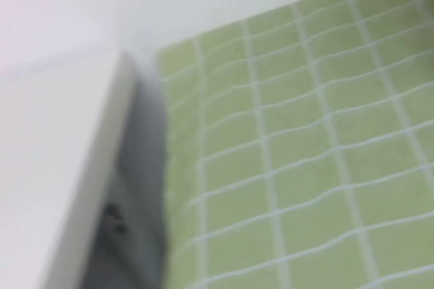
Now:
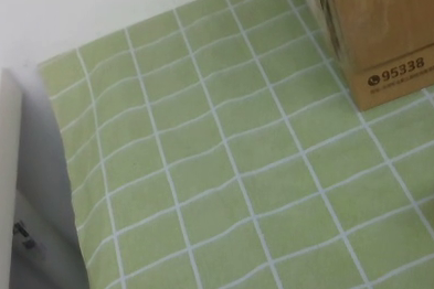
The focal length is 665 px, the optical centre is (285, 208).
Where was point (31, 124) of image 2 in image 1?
[142, 110]
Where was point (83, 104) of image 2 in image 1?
[192, 83]
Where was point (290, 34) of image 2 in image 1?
[409, 23]
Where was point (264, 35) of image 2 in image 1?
[381, 24]
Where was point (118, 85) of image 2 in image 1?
[228, 67]
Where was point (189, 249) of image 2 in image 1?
[276, 213]
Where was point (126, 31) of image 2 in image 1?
[242, 22]
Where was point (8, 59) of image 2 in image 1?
[129, 41]
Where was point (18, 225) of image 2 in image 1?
[111, 207]
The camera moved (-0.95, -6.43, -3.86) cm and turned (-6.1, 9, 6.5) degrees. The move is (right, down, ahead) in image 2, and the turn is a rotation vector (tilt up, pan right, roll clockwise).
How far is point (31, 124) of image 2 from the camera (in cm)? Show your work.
Match in image 1: (142, 110)
Lens distortion: small
Corrected for the turn = (142, 110) rotated by (6.1, -9, -6.5) degrees = (8, 54)
Parallax in y = 54 − 124 = -70 px
Pixels from centre = 54 − 208 = -154 px
Depth = (focal length × move down − pixels from centre × move ahead) ÷ parallax = (665 × (-6.43) − (-154) × (-3.86)) ÷ (-70) = (-4275.95 − 594.44) ÷ (-70) = -4870.39 ÷ (-70) = 69.6 cm
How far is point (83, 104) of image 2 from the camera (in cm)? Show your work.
Match in image 1: (192, 83)
Lens distortion: small
Corrected for the turn = (192, 83) rotated by (6.1, -9, -6.5) degrees = (59, 20)
Parallax in y = 20 − 104 = -84 px
Pixels from centre = 20 − 208 = -188 px
Depth = (focal length × move down − pixels from centre × move ahead) ÷ parallax = (665 × (-6.43) − (-188) × (-3.86)) ÷ (-84) = (-4275.95 − 725.68) ÷ (-84) = -5001.63 ÷ (-84) = 59.5 cm
